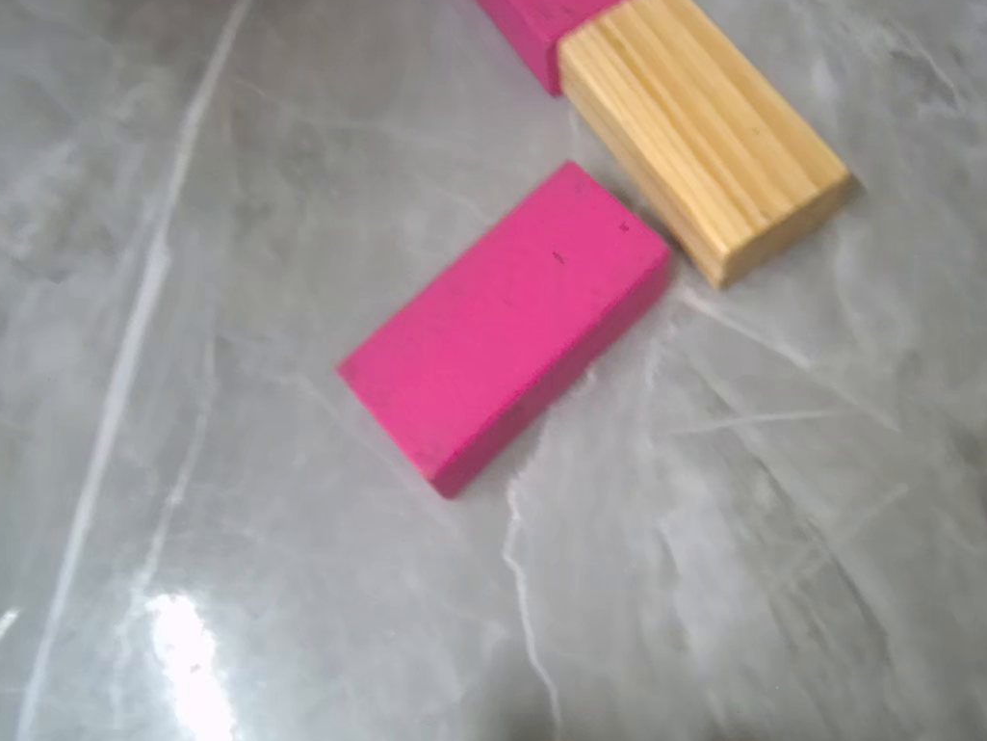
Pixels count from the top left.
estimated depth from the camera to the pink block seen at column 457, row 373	0.117 m
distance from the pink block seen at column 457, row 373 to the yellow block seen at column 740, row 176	0.064 m
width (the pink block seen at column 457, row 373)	0.031 m
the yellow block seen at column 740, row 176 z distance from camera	0.124 m
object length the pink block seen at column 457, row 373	0.059 m
